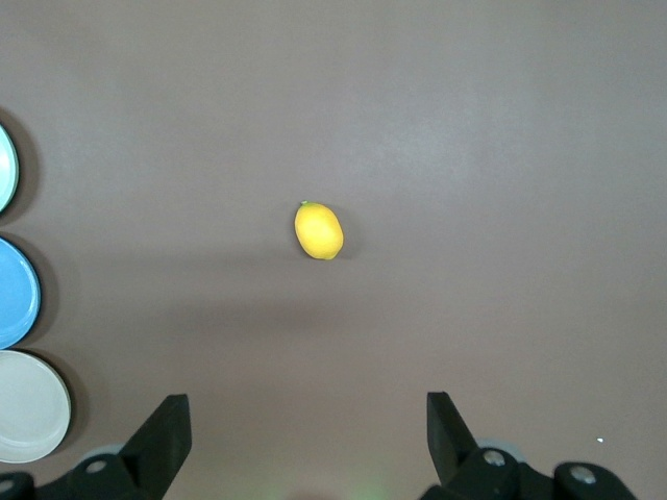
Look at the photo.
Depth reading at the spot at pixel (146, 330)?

65.0 cm

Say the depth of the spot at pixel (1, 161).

59.5 cm

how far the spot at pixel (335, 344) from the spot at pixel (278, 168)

28.8 cm

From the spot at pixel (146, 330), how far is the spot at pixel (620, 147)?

77.7 cm

